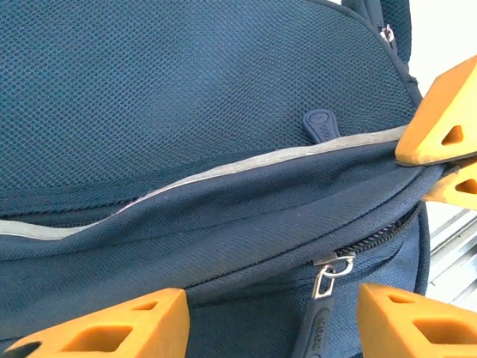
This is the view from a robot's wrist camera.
Q: Give me the in-plane correction for aiming the gripper at the dark navy fabric backpack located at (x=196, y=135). Reply in plain English.
A: Jog 0.029 m left and 0.032 m up.
Q: Give me the in-plane correction for aiming the gripper at the zipper slider located at (x=309, y=349). Reply in plain English.
A: Jog 0.012 m right and 0.031 m down.
Q: If the hand keeps moving straight where it points, how far until the fingertips are level with the dark navy fabric backpack? Reply in plain English.
A: About 0.050 m along the axis.
Q: How far ahead of your fingertips is the zipper slider located at (x=309, y=349), counting only the way the gripper faces? Reply in plain English.
A: About 0.010 m, forward only.
